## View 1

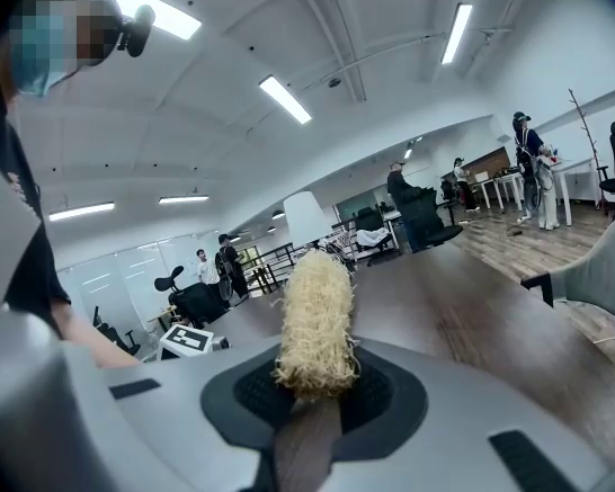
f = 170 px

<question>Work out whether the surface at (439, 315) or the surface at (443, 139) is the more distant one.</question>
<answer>The surface at (443, 139).</answer>
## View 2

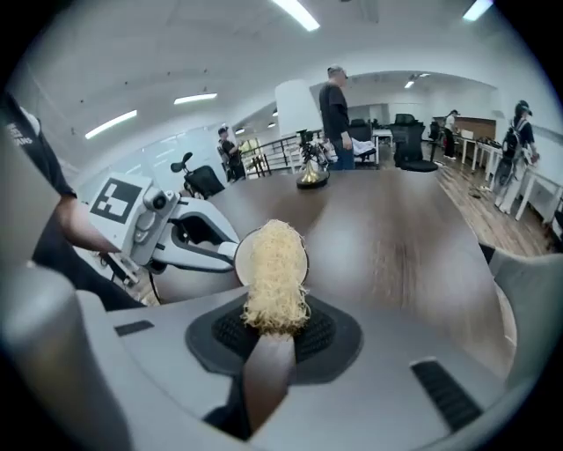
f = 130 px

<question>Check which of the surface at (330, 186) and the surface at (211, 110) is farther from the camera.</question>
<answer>The surface at (211, 110).</answer>
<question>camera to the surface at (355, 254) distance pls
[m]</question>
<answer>Approx. 0.21 metres.</answer>
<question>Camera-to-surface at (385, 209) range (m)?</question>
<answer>Approx. 0.28 metres.</answer>
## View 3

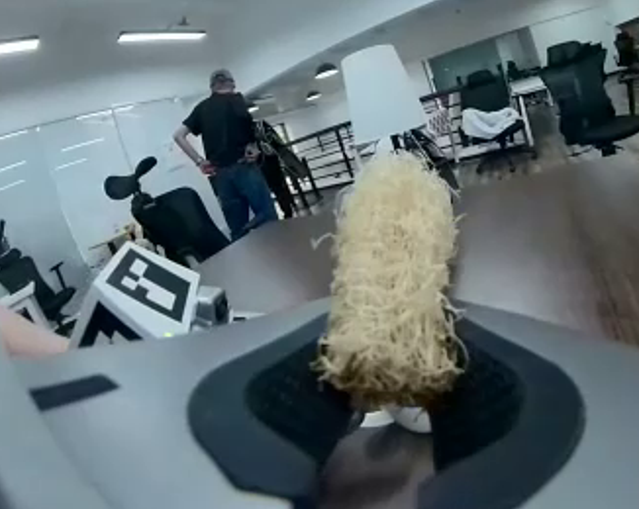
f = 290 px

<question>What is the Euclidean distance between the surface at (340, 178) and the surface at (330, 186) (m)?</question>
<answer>Approx. 0.22 metres.</answer>
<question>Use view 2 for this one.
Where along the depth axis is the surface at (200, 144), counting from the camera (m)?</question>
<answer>Approx. 3.94 metres.</answer>
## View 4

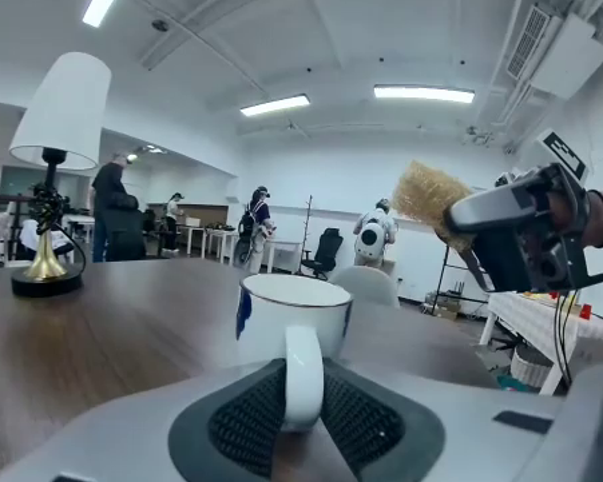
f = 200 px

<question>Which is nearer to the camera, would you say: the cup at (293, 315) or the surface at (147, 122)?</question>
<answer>The cup at (293, 315).</answer>
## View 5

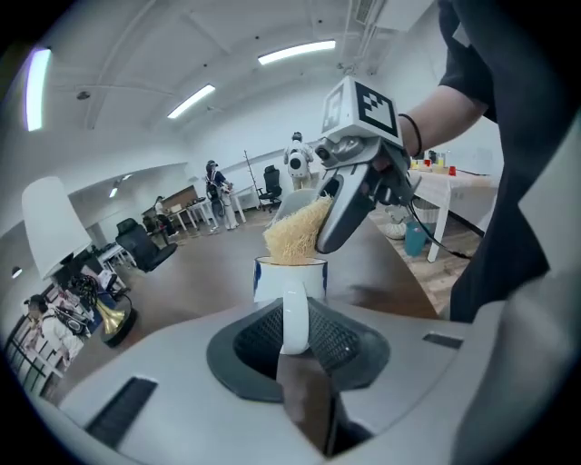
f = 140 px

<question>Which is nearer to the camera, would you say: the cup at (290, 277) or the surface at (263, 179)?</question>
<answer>The cup at (290, 277).</answer>
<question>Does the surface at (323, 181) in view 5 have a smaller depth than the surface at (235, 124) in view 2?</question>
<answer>Yes.</answer>
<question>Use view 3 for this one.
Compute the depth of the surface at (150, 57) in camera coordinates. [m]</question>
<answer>Approx. 4.20 metres.</answer>
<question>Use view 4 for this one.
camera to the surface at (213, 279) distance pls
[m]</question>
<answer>Approx. 0.45 metres.</answer>
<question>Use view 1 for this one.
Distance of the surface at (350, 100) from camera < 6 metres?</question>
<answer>Yes.</answer>
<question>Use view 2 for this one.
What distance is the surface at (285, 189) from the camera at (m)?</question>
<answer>Approx. 0.57 metres.</answer>
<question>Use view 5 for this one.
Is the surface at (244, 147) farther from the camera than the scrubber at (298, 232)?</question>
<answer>Yes.</answer>
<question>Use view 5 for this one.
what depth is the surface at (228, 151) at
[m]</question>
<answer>Approx. 3.39 metres.</answer>
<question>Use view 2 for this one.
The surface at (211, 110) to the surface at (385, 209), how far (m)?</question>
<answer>Approx. 6.24 metres.</answer>
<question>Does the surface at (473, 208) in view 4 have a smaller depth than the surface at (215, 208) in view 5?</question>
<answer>Yes.</answer>
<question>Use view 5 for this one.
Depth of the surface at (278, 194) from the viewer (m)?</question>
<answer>Approx. 3.67 metres.</answer>
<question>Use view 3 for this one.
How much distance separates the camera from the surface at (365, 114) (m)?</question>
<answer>Approx. 0.52 metres.</answer>
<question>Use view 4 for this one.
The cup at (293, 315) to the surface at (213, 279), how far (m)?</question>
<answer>Approx. 0.40 metres.</answer>
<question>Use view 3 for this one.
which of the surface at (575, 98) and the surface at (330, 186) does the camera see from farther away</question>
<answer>The surface at (330, 186).</answer>
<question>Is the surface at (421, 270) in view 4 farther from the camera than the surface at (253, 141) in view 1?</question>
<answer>No.</answer>
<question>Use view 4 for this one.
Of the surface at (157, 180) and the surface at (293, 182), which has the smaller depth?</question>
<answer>The surface at (293, 182).</answer>
